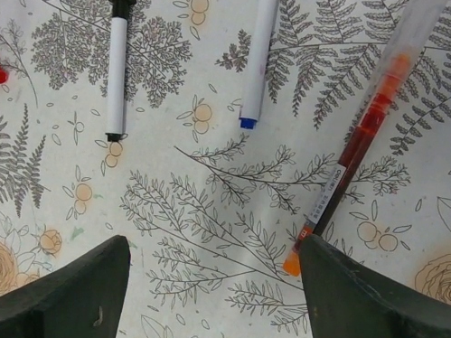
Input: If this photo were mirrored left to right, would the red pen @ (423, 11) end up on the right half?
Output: no
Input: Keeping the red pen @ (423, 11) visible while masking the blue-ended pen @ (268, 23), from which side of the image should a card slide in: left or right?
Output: left
